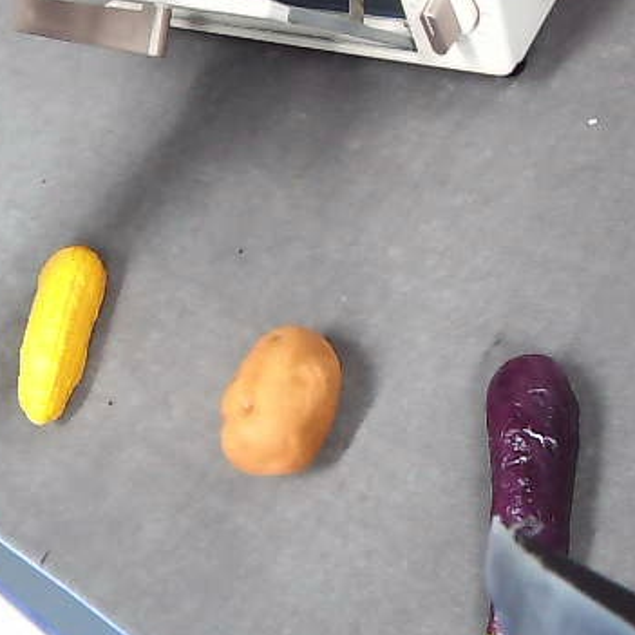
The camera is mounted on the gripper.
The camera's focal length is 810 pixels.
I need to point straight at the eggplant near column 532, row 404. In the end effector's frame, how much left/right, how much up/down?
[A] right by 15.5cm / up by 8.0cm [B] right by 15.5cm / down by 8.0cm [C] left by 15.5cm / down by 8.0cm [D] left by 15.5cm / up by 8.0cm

B

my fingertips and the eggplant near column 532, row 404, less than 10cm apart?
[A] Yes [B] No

B

